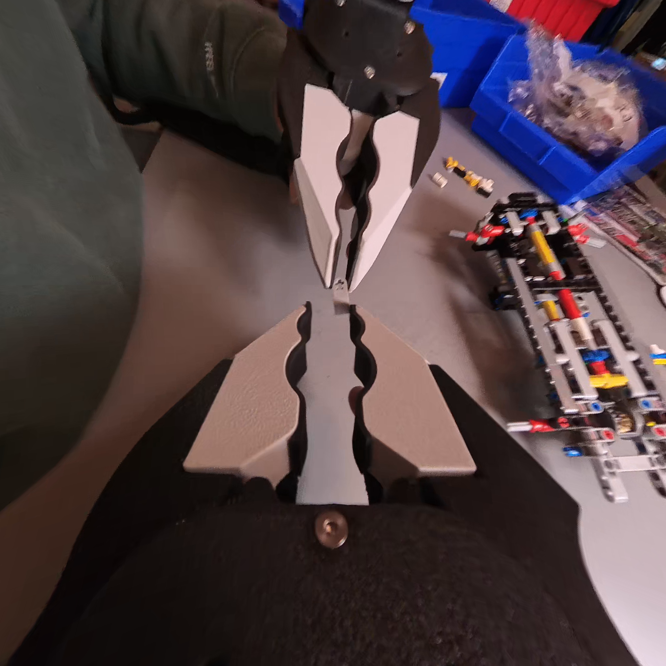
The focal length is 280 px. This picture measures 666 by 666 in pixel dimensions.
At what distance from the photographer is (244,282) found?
0.682 ft

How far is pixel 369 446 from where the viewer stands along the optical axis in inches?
2.81

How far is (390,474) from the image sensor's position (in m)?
0.070

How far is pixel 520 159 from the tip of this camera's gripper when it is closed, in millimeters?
413

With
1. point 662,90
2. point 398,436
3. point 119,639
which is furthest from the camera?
point 662,90

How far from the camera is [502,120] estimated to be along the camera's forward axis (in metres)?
0.376

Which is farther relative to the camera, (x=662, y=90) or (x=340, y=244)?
(x=662, y=90)

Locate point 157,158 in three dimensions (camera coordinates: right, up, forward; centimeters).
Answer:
(-15.8, 15.7, 25.1)

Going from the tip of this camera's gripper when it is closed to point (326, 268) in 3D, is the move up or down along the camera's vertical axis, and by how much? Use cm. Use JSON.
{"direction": "up", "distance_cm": 1.8}

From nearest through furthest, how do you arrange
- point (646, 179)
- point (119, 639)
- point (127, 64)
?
point (119, 639)
point (127, 64)
point (646, 179)

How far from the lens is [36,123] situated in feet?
0.437

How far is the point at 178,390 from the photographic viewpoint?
0.162 meters

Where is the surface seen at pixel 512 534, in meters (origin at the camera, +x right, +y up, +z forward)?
(0.033, -0.037, 0.052)

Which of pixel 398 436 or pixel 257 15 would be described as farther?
pixel 257 15

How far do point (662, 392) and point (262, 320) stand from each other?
260 millimetres

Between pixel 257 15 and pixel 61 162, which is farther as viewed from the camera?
pixel 257 15

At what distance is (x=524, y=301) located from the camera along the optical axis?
0.656 feet

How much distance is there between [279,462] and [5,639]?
0.473ft

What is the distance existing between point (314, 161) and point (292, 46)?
6.2 centimetres

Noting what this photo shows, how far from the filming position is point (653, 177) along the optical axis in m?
1.676

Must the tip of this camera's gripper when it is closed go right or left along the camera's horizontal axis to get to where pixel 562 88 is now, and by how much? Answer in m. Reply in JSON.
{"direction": "right", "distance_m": 0.307}

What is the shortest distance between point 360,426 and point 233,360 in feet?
0.158

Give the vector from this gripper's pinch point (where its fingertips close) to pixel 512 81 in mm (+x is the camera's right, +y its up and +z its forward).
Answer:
(245, 330, 230)

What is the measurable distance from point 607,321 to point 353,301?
0.603 feet

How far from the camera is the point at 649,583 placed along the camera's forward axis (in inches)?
6.53

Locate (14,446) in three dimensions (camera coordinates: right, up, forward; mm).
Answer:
(-135, -48, 118)

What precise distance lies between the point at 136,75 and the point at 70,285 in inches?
9.17
